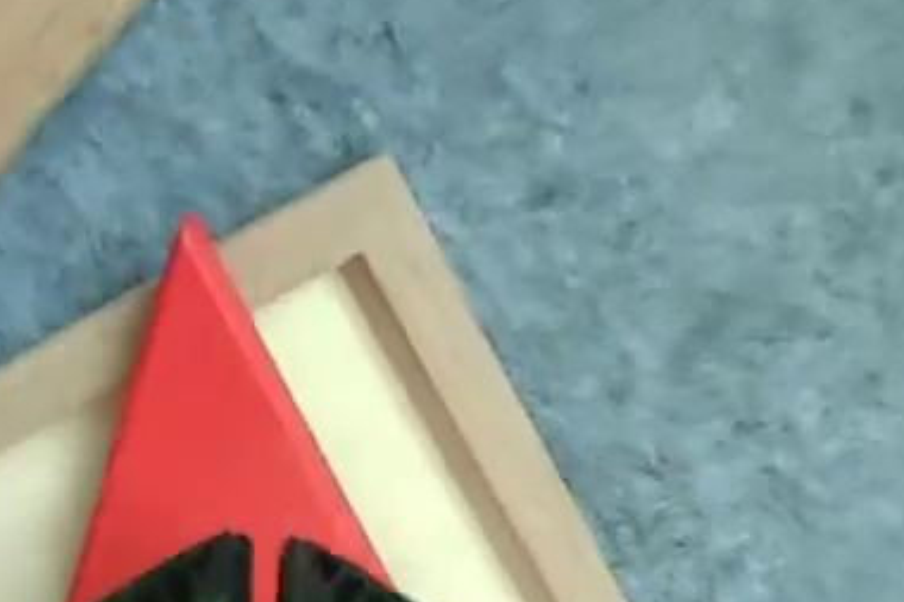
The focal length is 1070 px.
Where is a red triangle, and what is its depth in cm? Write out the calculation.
Position in the image: (210, 439)
Edges: (114, 437), (349, 506)
Span in the image = sqrt((349 - 114)^2 + (506 - 437)^2) = 245 px
True span: about 3.3 cm
Distance = focal length * true span / span in the image = 1070 * 3.3 / 245 = 14.4 cm
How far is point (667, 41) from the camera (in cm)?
14.9
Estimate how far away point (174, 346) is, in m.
0.141
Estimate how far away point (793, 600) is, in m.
0.168
